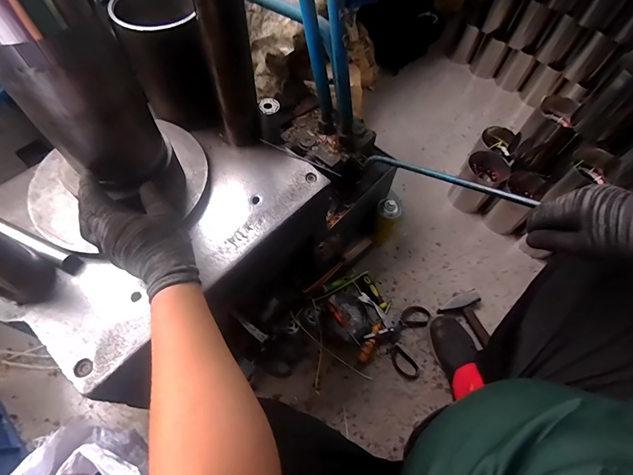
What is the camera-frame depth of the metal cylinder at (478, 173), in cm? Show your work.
Opposite edges: (498, 153), (456, 209)
True span parallel to the image plane: about 21.7 cm
Span in pixels = sqrt((498 - 456)^2 + (209 - 153)^2) = 70 px
Focal length: about 340 px
Depth = focal length * true span / span in pixels = 340 * 21.7 / 70 = 105.4 cm
